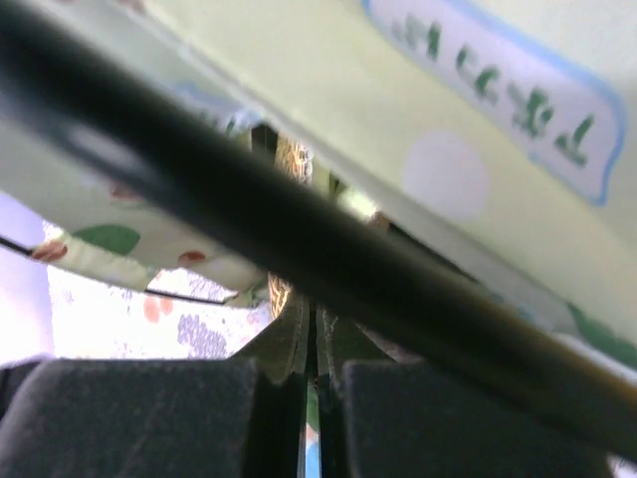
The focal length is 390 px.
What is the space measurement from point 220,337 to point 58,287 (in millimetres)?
466

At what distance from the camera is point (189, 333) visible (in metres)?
0.42

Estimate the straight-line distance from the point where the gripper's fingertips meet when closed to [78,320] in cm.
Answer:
63.7

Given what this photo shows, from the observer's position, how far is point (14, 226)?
2.277 ft

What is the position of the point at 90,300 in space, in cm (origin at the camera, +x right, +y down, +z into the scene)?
(-35.2, 8.7, 59.7)

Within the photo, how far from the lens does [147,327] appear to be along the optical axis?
1.593 feet

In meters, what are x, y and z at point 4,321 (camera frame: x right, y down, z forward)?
(-0.554, 0.137, 0.682)

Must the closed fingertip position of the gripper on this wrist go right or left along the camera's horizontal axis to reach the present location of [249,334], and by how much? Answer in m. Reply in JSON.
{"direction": "left", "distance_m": 0.063}

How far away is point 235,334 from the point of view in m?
0.38

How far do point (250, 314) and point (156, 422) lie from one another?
1.099 feet

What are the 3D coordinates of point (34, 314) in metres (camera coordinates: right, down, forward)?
(-0.525, 0.130, 0.713)

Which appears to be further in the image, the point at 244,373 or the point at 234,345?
the point at 234,345

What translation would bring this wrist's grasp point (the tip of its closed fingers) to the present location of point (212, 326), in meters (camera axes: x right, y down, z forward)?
(-0.107, 0.065, 0.248)

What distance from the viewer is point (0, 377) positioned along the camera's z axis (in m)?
0.15

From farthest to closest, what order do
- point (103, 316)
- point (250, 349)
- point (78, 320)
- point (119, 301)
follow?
point (78, 320)
point (103, 316)
point (119, 301)
point (250, 349)

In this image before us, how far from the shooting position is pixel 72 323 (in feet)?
2.15

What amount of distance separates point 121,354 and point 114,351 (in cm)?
2.2

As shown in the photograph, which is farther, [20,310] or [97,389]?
[20,310]

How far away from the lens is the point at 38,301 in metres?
0.72

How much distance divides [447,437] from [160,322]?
48.2 cm

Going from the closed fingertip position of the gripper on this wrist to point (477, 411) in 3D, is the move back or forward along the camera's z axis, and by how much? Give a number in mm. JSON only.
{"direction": "back", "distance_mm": 118}

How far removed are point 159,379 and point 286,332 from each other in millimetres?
65

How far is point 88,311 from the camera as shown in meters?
0.61

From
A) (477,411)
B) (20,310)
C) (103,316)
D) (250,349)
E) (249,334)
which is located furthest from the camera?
(20,310)

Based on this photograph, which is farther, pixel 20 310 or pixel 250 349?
pixel 20 310

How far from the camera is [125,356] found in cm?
53.1

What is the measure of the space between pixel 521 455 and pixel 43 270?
0.87m
